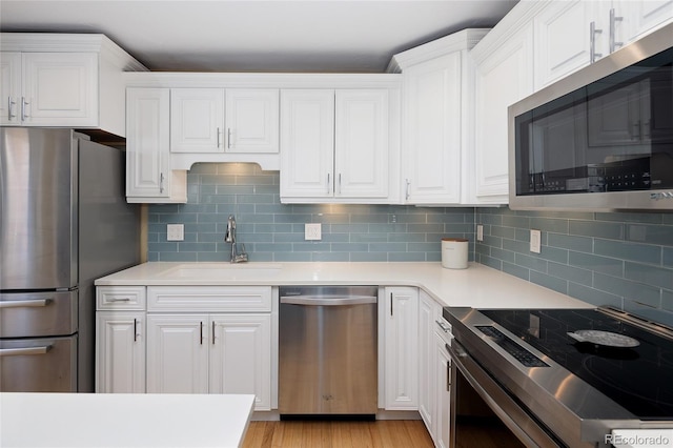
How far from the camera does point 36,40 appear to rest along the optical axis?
2188mm

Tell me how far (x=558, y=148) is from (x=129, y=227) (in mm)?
2565

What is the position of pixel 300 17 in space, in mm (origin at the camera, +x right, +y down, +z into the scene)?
(-200, -1139, 2078)

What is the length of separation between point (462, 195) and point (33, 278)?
2382 millimetres

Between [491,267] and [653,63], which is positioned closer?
[653,63]

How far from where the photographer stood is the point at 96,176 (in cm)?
221

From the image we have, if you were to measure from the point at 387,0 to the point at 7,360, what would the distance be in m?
2.72

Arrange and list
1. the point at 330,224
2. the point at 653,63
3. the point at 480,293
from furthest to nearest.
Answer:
the point at 330,224 > the point at 480,293 > the point at 653,63

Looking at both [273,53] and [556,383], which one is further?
[273,53]

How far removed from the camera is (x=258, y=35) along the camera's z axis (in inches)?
89.8

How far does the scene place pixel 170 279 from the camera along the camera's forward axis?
7.30 feet

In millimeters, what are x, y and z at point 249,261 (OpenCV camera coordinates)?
(-654, 281, 2840)

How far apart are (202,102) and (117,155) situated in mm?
648

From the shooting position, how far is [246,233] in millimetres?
2846

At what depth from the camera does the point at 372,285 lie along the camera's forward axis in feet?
7.30

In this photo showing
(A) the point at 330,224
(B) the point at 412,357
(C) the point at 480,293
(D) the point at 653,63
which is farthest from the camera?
(A) the point at 330,224

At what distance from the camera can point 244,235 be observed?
9.34ft

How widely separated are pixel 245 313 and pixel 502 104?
1.79 meters

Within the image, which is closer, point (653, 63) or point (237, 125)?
point (653, 63)

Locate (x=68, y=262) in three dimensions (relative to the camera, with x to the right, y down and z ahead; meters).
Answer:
(-1.42, 0.20, 2.00)

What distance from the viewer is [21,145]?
6.38ft

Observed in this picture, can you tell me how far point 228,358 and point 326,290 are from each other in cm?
70

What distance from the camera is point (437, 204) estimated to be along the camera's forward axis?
2.35 metres
